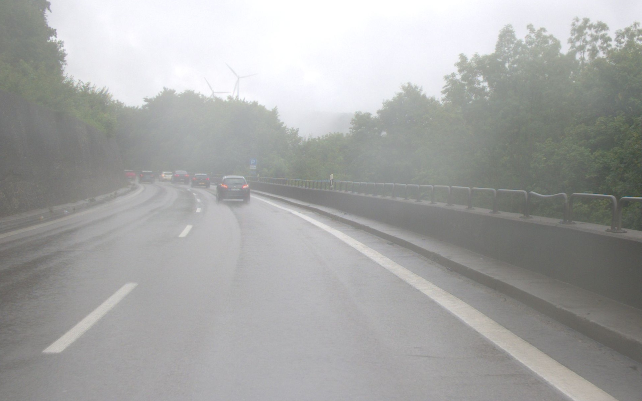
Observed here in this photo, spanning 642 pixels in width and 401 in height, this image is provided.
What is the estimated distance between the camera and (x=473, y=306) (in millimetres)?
13510

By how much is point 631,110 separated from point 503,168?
48.4 feet

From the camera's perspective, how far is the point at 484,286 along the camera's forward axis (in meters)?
15.7

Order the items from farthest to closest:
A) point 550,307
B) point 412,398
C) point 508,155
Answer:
point 508,155
point 550,307
point 412,398

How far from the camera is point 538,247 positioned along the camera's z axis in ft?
53.4

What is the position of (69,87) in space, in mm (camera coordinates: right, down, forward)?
(-11421, -4990, 52502)

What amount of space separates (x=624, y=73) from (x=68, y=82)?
82.3 ft

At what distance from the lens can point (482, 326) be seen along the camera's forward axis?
11729 mm

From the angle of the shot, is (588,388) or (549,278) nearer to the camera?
(588,388)

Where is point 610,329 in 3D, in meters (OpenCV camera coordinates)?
(2.66, 1.21, 10.46)

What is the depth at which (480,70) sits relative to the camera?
6205 centimetres

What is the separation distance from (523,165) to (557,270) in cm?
5446

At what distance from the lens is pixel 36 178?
39.0 m

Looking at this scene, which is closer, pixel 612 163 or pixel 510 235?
pixel 510 235

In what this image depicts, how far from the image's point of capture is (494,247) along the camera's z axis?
62.5 feet

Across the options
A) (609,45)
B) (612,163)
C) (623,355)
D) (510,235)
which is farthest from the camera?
(609,45)

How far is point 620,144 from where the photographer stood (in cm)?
4524

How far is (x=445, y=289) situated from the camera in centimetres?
1530

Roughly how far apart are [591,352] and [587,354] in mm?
149

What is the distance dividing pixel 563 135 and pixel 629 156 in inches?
604

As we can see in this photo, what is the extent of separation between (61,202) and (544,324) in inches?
1320

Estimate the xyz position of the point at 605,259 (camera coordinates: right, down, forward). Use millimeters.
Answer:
(3263, 711, 13035)
